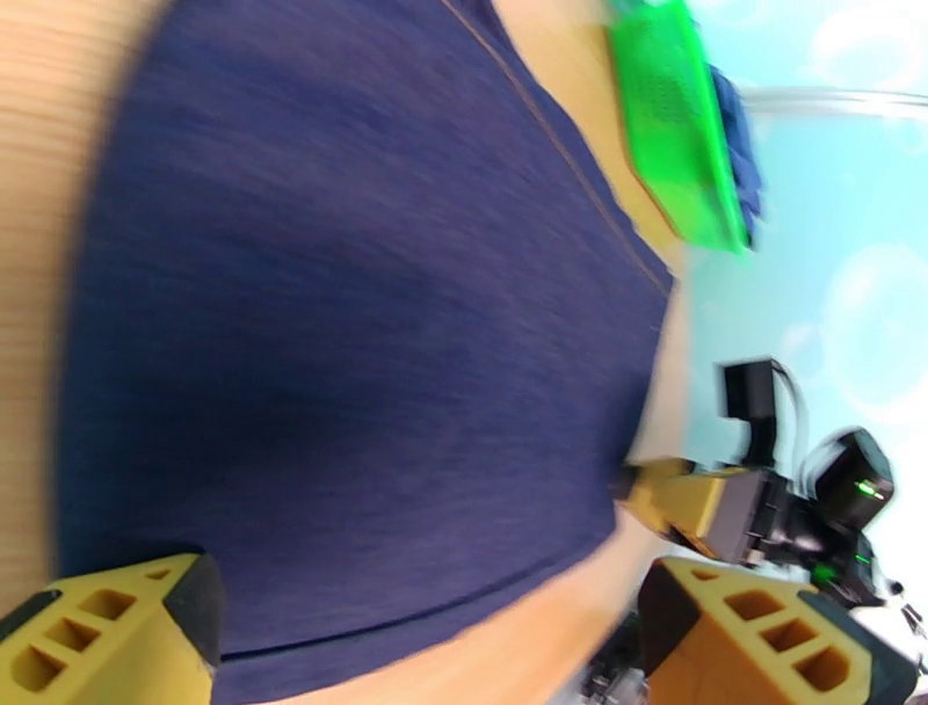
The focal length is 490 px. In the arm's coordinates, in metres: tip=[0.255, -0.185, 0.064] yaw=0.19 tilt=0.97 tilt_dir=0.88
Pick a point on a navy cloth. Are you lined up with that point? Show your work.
Navy cloth: pixel (746, 172)
Where the gripper would land if it went straight down: (305, 541)
Offset right in the image ≈ 0.370 m
Offset up in the image ≈ 0.238 m
Image right, in the arm's axes = (cos(yaw), sin(yaw)) = (cos(0.19), sin(0.19)) = (0.982, 0.189)
Image up, in the arm's axes = (-sin(yaw), cos(yaw)) = (-0.189, 0.982)
Move = offset right · image right + offset up · image up = 0.370 · (0.982, 0.189) + 0.238 · (-0.189, 0.982) = (0.318, 0.304) m
Goal = tip + move = (0.255, -0.185) + (0.318, 0.304) = (0.573, 0.119) m
Length of the move = √(0.318² + 0.304²) = 0.440 m
Lined up (within 0.02 m)? 0.440 ≥ 0.02, so no
